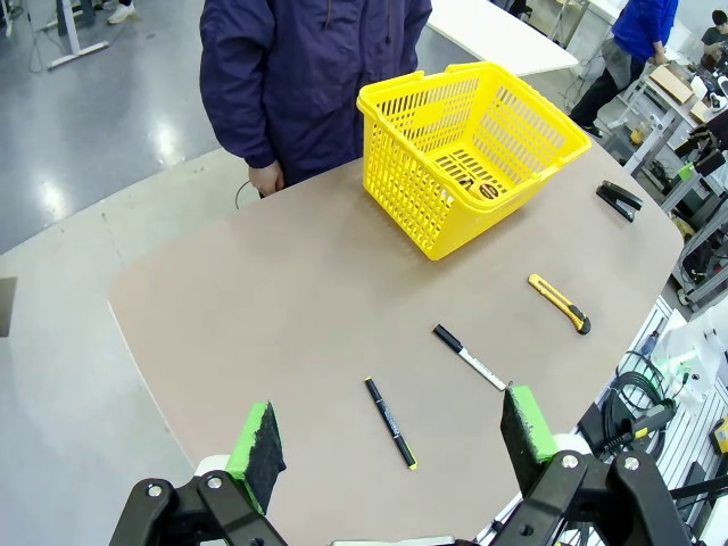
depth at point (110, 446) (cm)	117.4
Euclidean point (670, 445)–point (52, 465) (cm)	190.9
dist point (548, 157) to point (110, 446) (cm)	155.4
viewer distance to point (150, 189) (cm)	168.2
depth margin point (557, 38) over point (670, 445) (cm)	193.3
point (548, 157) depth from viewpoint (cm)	69.5
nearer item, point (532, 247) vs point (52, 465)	point (532, 247)
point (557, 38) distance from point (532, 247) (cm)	306.4
